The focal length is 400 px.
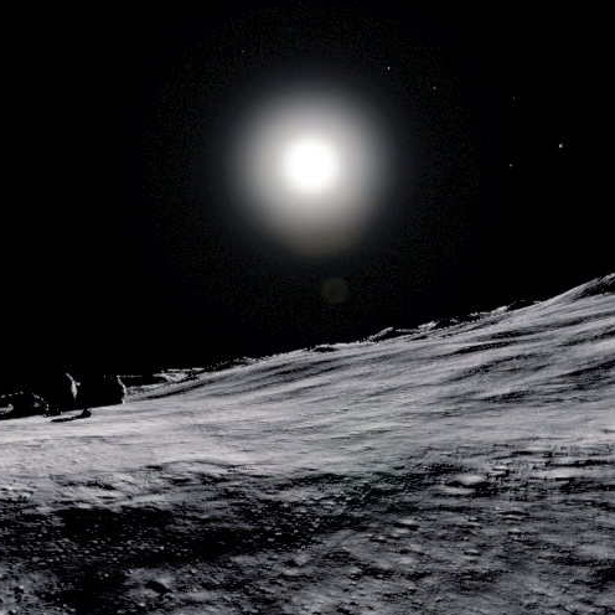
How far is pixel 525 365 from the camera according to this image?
4169 centimetres

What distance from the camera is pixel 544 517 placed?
40.9ft

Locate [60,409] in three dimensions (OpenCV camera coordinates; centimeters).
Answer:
(-4220, 1807, 7158)

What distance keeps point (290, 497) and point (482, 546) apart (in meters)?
8.82

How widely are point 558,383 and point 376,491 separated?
23046 millimetres

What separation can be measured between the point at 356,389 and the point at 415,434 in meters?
26.2

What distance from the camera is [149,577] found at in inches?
526

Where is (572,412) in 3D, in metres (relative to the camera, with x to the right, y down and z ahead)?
(16.40, 6.57, 22.88)

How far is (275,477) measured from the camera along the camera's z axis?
20.8m

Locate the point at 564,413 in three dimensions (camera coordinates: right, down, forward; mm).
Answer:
(15938, 6645, 22915)

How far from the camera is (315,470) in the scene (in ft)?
68.9

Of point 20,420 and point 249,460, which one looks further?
point 20,420

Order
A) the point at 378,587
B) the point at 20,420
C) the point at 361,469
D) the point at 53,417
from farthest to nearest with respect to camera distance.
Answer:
1. the point at 53,417
2. the point at 20,420
3. the point at 361,469
4. the point at 378,587

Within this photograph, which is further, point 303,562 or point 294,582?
point 303,562

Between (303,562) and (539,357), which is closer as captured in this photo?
(303,562)

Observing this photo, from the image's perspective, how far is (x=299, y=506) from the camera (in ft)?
55.4

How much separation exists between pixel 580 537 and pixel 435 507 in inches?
197

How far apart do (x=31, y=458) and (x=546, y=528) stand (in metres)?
29.7

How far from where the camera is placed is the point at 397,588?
10.7 m

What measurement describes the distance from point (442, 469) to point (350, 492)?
459cm

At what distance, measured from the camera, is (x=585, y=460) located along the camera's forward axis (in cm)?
1585

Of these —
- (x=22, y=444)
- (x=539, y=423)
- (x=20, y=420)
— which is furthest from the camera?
(x=20, y=420)

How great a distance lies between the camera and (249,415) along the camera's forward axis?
1708 inches
